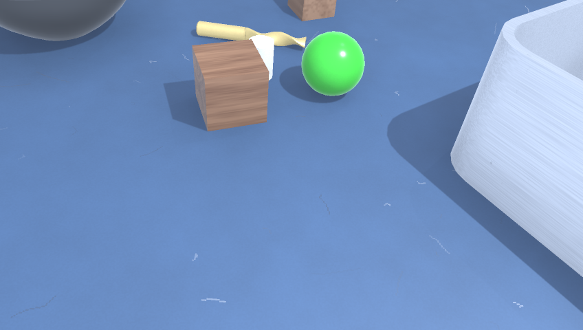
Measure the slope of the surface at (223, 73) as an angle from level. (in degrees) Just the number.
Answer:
0
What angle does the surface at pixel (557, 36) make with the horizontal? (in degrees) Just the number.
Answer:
90
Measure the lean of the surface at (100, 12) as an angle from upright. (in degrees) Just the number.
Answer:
28
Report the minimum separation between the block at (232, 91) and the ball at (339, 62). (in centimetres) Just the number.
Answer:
2.7
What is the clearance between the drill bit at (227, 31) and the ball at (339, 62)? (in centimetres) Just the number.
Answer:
2.8
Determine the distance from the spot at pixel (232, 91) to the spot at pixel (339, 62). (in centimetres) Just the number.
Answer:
6.1
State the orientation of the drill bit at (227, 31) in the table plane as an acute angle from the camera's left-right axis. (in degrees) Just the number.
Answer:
8
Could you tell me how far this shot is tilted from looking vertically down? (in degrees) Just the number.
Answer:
46
